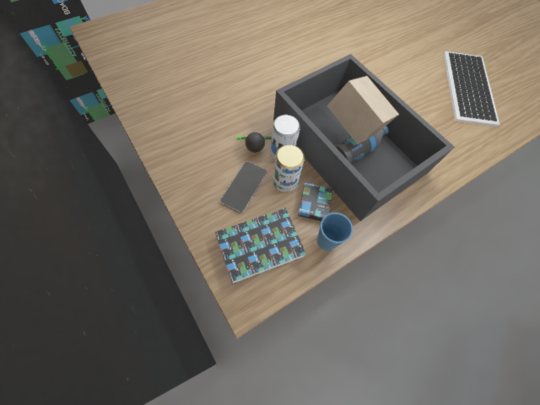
1. Guess how far the ball located at 255,142 is from the lens.
[a] 47 cm
[b] 79 cm
b
2. Distance to pixel 432,28 exceeds distance to the keyboard located at 470,89 by how much?
[a] 7 cm
[b] 15 cm
b
3. Which is closest to the camera between pixel 332,125 and the can located at 288,168?
[a] the can located at 288,168
[b] pixel 332,125
a
4. Work out which of pixel 512,342 and the phone located at 243,187 is closer to the camera.
[a] the phone located at 243,187
[b] pixel 512,342
a
5. Identify whichever of pixel 315,85 and pixel 77,82 lies farther from the camera.
[a] pixel 315,85
[b] pixel 77,82
b
6. Need depth of pixel 336,135 from the camera.
[a] 87 cm
[b] 39 cm
[c] 58 cm
a
